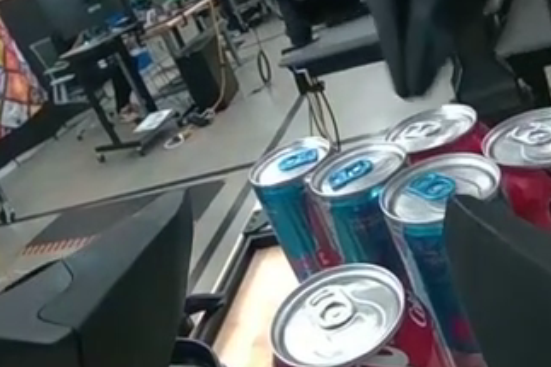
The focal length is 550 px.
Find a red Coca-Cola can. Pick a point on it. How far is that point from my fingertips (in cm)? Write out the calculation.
Where the fingertips would meet: at (320, 216), depth: about 11.0 cm
Red Coca-Cola can: at (360, 362), depth: about 18.3 cm
Forward = object depth - fingertip depth = 18.3 - 11.0 = 7.3 cm
Right of the fingertips: about 2.0 cm
Down from the fingertips: about 6.2 cm
Distance = sqrt(forward^2 + right^2 + down^2) = sqrt(7.3^2 + 2.0^2 + 6.2^2) = 9.8 cm
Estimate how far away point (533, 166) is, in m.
0.243
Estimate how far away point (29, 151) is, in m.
5.337
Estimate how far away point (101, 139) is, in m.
4.915
